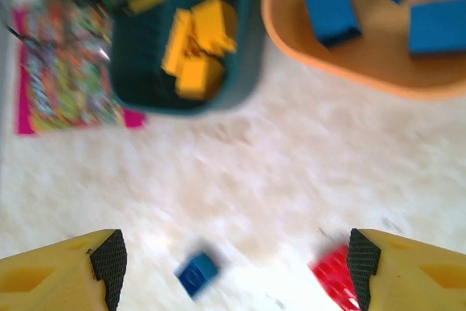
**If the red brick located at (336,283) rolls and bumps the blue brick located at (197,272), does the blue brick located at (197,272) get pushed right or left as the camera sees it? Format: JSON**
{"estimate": "left"}

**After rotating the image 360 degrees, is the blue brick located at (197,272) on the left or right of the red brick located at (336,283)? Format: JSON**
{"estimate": "left"}

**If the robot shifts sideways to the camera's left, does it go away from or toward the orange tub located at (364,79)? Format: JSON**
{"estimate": "away from"}

